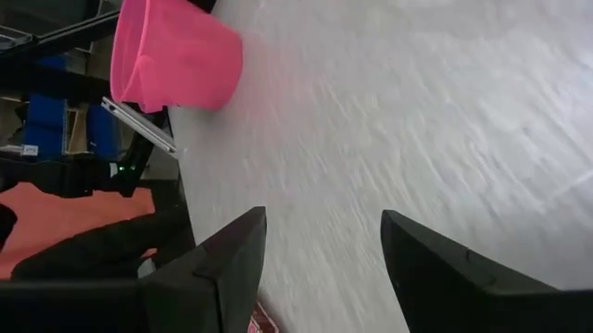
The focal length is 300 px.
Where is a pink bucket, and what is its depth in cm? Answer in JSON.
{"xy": [177, 55], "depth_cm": 30.6}
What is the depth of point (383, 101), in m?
0.22
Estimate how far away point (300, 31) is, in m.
0.29
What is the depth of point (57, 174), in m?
0.61
